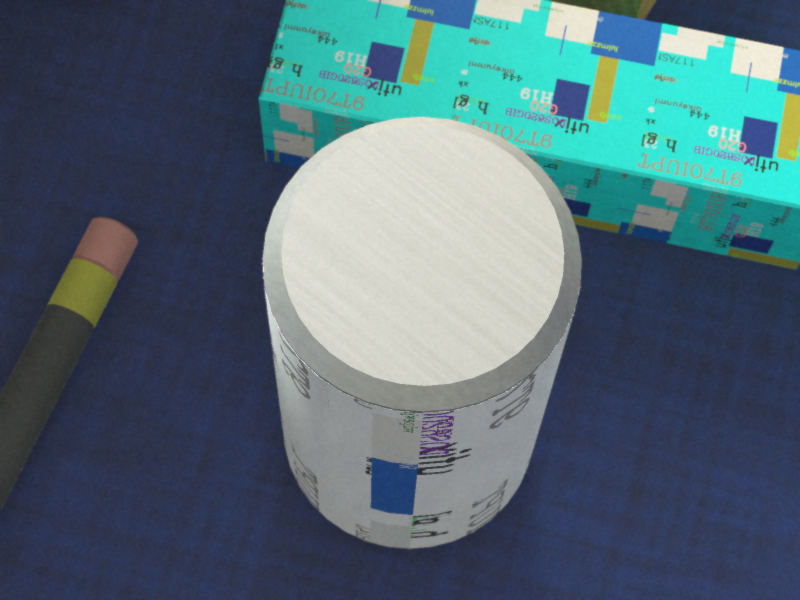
Okay, the can at <417, 325> versus the point at <274, 406>: which one's closer to the camera?
[1] the point at <274, 406>
[2] the can at <417, 325>
[2] the can at <417, 325>
Need to know if the point at <631, 112> is further from the camera than the point at <546, 294>.
[1] Yes
[2] No
[1] Yes
The point at <443, 422> is less than 0.6 m from camera, true?
[1] Yes
[2] No
[1] Yes
In the actual world, the point at <418, 256> is how far from the can at <417, 325>? (in metres)
0.015 m.
